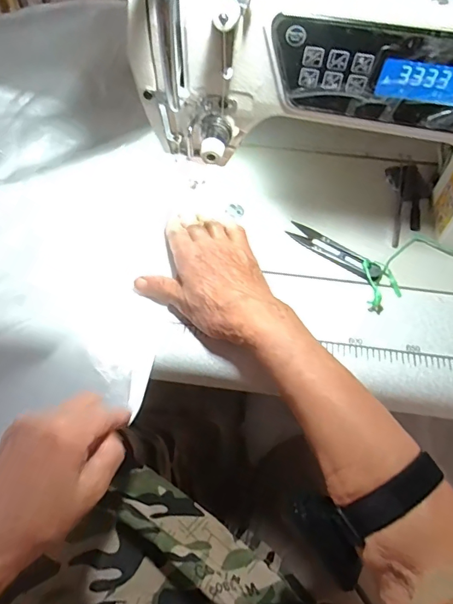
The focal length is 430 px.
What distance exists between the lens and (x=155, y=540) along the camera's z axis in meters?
0.422

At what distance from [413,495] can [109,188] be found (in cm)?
36.2

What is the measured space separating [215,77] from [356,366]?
249mm

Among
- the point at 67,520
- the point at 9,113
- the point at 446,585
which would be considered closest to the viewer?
the point at 446,585

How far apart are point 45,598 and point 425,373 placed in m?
0.415

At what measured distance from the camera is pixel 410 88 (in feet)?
0.939

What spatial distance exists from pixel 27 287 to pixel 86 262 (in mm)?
56

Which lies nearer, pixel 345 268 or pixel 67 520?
pixel 67 520

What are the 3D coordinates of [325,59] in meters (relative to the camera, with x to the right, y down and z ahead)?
(0.063, -0.155, 0.277)

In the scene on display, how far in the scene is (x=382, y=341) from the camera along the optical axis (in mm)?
376

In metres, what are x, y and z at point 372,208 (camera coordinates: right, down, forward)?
(0.154, -0.099, 0.457)

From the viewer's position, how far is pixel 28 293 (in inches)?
15.22

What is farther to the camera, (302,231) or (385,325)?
(302,231)

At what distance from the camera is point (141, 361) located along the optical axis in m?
0.367

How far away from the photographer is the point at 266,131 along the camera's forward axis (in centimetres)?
49.8

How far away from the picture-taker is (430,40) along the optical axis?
257mm

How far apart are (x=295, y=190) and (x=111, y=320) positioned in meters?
0.243

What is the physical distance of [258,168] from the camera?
0.487 m

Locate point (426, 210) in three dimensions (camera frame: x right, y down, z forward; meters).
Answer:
(0.208, -0.096, 0.453)

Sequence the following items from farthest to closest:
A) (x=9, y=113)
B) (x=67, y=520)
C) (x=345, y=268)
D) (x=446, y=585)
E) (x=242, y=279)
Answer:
(x=9, y=113)
(x=345, y=268)
(x=242, y=279)
(x=67, y=520)
(x=446, y=585)

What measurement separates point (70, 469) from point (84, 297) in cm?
15.9

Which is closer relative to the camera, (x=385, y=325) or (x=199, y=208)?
(x=385, y=325)

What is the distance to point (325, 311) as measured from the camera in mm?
392
